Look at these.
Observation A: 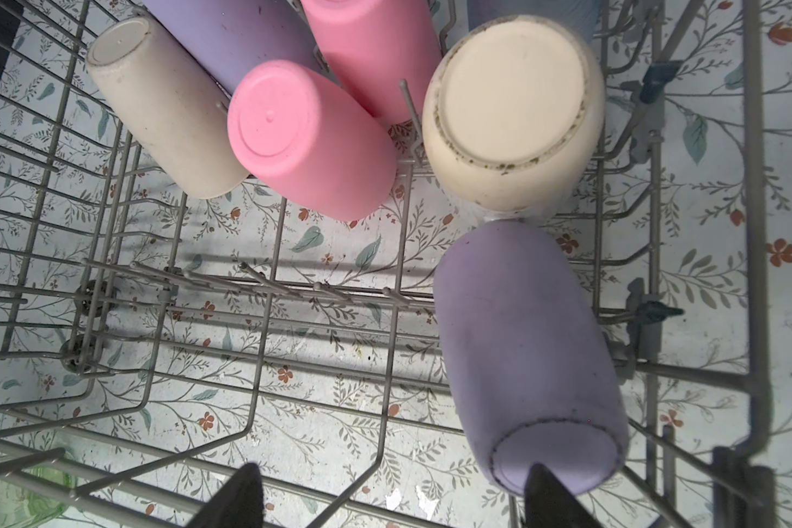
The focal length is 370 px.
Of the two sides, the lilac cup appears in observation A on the right.
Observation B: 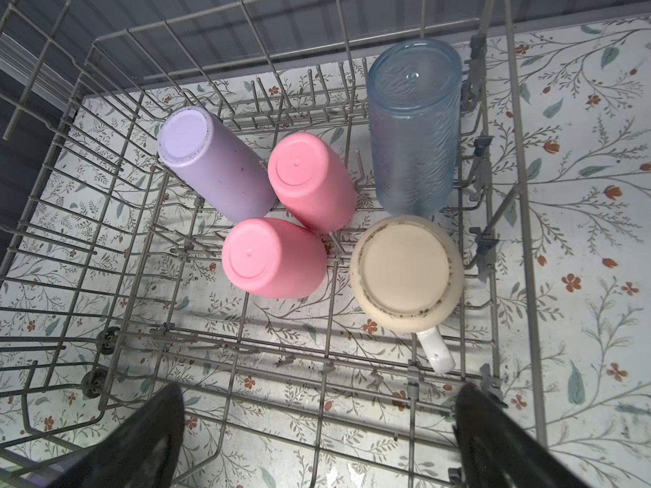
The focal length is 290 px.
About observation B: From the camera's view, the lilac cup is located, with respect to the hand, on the left.
